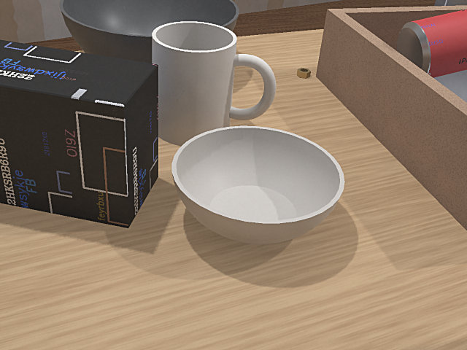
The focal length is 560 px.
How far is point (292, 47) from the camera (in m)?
0.681
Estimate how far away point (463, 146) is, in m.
0.398
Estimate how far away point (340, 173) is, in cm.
38.0
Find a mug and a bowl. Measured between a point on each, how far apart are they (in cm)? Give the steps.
Mug: pixel (201, 79), depth ≈ 43.8 cm
Bowl: pixel (257, 183), depth ≈ 42.5 cm
Gap in the image plane ≈ 9.2 cm
Depth gap = 43.8 - 42.5 = 1.3 cm
Total distance = √(gap in the image plane² + depth gap²) = √(9.2² + 1.3²) = 9.3 cm
